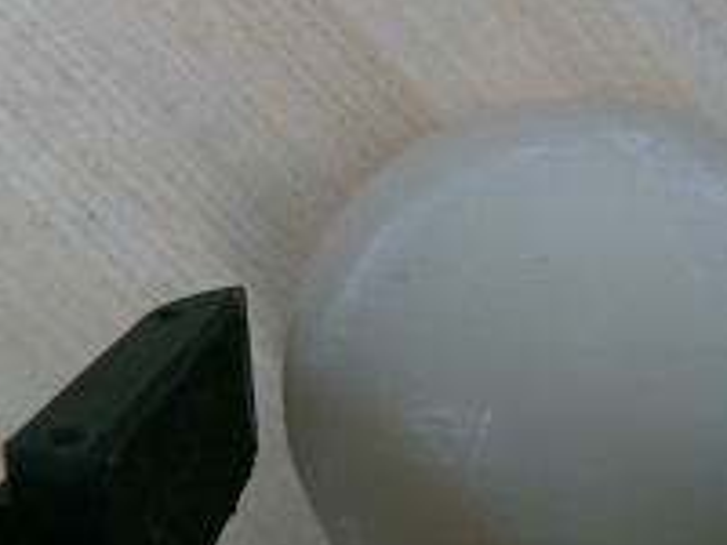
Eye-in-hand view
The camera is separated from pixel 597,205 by 7.2 cm.
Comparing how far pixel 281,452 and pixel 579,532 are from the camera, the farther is pixel 281,452.
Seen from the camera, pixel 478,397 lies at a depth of 7.6 cm.
